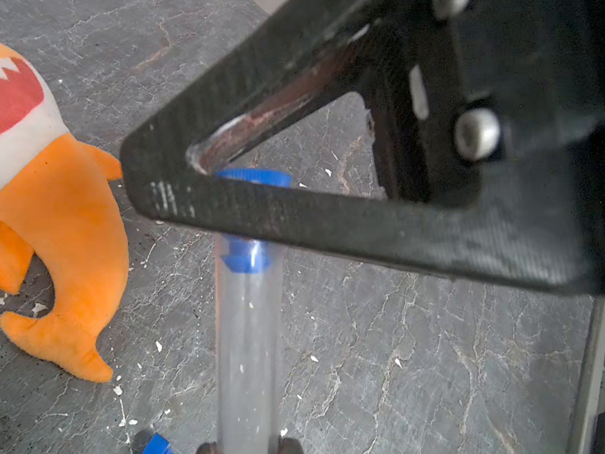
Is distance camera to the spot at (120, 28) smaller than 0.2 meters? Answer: no
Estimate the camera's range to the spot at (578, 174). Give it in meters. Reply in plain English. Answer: The camera is 0.061 meters from the spot at (578, 174).
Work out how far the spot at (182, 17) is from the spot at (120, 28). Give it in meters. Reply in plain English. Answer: My estimate is 0.102 meters.
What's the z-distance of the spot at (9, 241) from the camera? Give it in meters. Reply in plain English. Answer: Close to 0.205 meters.
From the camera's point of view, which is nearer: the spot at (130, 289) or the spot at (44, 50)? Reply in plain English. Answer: Looks like the spot at (130, 289).
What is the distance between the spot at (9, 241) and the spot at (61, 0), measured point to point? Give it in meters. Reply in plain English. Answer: I'd say 0.343 meters.
